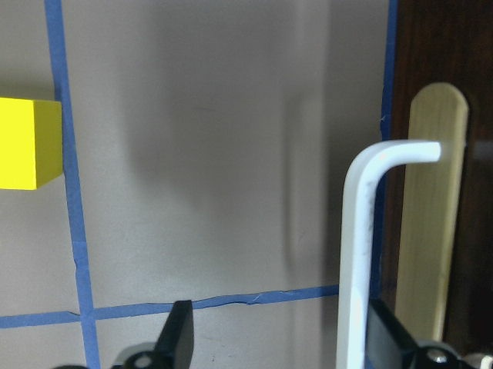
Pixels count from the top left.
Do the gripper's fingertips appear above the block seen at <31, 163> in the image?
no
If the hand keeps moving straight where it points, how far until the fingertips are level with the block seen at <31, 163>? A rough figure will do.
5 cm
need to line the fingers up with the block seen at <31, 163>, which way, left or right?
left
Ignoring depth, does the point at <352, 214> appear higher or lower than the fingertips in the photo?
higher
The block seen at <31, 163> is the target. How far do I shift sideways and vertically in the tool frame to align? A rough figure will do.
left 14 cm, up 7 cm
